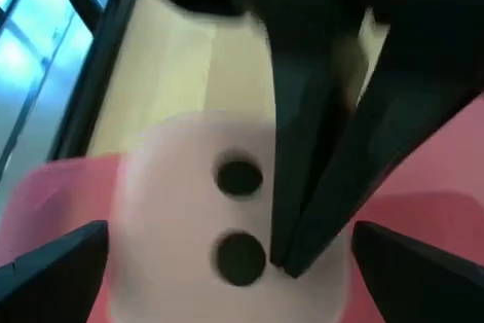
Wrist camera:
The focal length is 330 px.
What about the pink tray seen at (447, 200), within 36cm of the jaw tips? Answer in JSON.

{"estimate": true}

